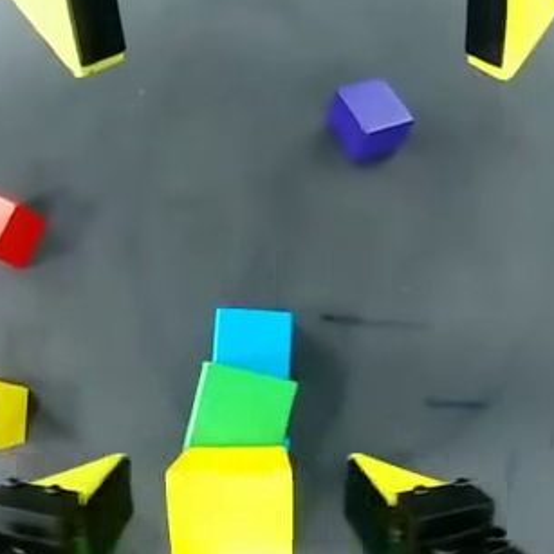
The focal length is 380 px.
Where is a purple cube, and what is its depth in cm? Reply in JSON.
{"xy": [370, 120], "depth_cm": 15.3}
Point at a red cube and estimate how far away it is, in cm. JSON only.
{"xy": [6, 228], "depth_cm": 15.6}
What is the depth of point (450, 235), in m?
0.176
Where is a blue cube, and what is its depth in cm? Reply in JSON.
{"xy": [249, 338], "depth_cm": 14.4}
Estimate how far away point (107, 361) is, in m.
0.176
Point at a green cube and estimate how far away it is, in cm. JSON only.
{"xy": [242, 408], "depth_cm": 11.4}
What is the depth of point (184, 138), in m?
0.186
